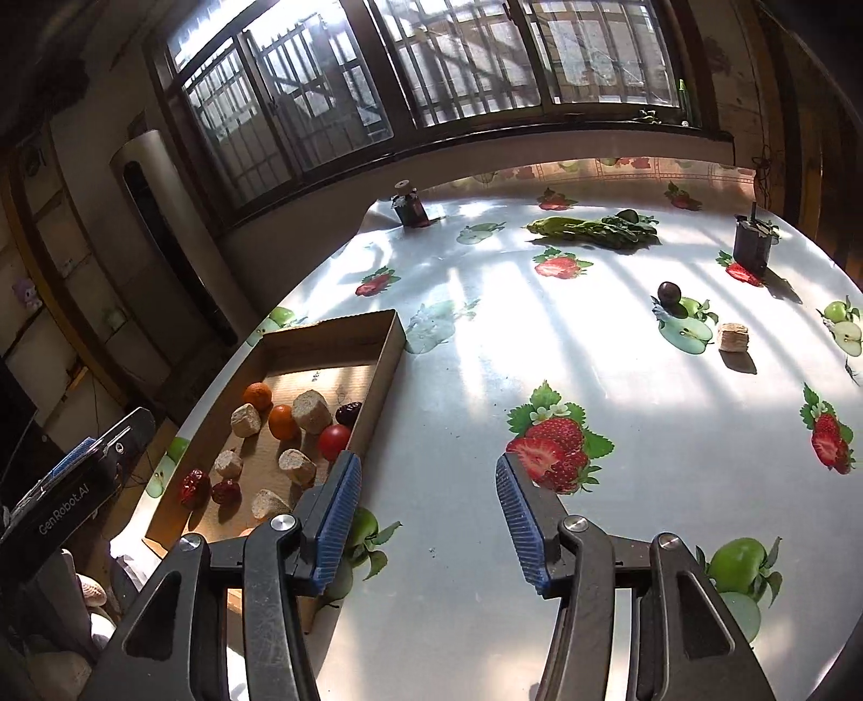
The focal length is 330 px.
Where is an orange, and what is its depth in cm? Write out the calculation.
Location: (283, 427)
Edge pixels: (275, 405), (288, 439)
Span in pixels = √((288 - 275)² + (439 - 405)²) = 36 px
Actual span ≈ 3.2 cm
Depth = focal length · actual span / span in pixels = 330 · 3.2 / 36 = 29.3 cm
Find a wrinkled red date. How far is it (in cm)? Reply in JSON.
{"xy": [196, 483], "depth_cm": 25.3}
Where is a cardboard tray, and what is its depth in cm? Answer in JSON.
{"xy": [346, 358], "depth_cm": 35.2}
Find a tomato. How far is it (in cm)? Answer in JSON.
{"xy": [334, 439], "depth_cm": 24.0}
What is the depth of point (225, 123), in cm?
120.3
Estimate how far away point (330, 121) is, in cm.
119.8
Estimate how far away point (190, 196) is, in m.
1.361
